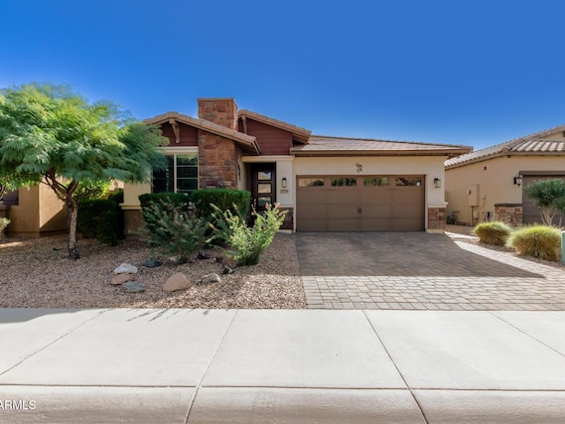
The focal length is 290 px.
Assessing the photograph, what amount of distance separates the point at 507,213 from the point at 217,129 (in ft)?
43.3

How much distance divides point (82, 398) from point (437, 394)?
296 centimetres

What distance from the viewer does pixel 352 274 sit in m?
6.13

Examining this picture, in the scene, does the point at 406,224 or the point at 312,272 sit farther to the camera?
the point at 406,224

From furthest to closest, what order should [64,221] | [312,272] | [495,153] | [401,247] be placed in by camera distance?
[495,153] > [64,221] > [401,247] > [312,272]

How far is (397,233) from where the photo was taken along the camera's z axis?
1180cm

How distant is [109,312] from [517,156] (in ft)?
54.2

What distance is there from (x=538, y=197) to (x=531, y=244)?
3.09 m

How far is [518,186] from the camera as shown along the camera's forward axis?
13.1 meters

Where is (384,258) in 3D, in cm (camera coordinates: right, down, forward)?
(271, 123, 761)

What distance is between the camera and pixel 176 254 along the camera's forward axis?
6.74 m

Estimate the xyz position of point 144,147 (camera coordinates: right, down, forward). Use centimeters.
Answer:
(-356, -167, 743)

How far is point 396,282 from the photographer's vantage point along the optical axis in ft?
18.3

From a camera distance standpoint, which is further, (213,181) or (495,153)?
(495,153)

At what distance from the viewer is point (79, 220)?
8979 mm

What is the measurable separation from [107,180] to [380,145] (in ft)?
34.7

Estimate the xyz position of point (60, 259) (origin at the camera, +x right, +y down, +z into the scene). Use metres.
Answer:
(-5.65, 1.21, 7.32)

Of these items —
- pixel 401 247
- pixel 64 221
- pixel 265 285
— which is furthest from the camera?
pixel 64 221

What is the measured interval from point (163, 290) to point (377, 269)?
4507 mm

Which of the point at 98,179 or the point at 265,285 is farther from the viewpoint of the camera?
the point at 98,179

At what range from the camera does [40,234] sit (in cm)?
1053

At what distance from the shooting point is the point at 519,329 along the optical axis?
3640 mm

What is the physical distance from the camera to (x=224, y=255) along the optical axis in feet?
22.5
